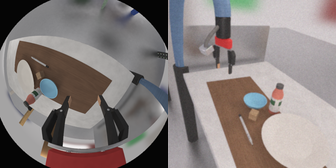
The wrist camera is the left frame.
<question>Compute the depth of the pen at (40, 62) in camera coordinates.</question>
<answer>194 mm.</answer>
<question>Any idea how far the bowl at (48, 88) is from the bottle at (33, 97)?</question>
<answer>97 mm.</answer>
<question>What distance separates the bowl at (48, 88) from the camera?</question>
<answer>253 mm.</answer>
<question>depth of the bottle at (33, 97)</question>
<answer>177 mm.</answer>
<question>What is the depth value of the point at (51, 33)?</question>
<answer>585 mm.</answer>
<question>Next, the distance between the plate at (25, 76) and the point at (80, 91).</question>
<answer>382 mm.</answer>
